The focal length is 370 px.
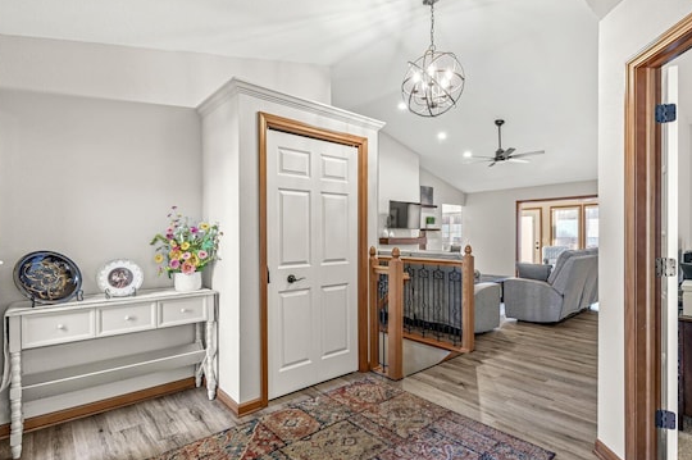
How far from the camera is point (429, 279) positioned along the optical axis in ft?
15.1

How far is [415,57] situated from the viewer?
4.43m

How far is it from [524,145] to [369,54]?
4.22 meters

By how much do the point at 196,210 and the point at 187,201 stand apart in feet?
0.33

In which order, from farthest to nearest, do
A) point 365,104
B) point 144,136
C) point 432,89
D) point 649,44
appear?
point 365,104 > point 432,89 > point 144,136 > point 649,44

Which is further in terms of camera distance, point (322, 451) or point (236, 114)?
point (236, 114)

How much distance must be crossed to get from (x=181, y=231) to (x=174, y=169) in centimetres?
57

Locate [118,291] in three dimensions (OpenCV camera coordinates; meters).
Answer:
(-1.55, 0.43, 2.64)

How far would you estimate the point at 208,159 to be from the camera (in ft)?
10.3

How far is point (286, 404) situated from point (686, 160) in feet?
19.1

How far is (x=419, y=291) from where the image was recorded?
4738 millimetres

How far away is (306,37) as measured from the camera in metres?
3.36

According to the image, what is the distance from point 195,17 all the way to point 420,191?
22.2 ft

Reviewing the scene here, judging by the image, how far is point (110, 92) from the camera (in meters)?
2.90

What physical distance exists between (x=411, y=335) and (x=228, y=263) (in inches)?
108

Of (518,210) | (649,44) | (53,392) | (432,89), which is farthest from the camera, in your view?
(518,210)

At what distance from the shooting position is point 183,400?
2.92 m

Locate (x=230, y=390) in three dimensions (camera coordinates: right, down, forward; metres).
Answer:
(-0.85, 1.19, 2.76)

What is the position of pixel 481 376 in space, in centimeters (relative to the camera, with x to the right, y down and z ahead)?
(122, 132, 322)

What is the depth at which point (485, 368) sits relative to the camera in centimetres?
340

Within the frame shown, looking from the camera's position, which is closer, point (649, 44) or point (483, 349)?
point (649, 44)

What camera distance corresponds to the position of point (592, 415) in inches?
95.3

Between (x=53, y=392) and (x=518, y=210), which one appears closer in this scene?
(x=53, y=392)
